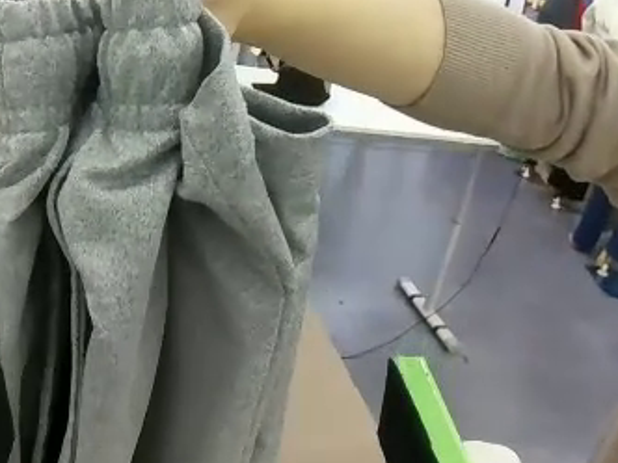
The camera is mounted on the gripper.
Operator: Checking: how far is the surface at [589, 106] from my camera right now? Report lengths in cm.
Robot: 41.5 cm.
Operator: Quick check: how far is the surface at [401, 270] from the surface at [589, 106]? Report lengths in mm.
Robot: 2550 mm.
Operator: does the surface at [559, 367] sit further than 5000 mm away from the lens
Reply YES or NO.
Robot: NO.
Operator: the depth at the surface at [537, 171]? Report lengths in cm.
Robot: 435.2 cm.
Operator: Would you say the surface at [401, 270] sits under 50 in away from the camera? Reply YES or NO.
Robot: NO.
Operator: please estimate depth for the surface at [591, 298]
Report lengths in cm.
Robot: 303.6 cm.
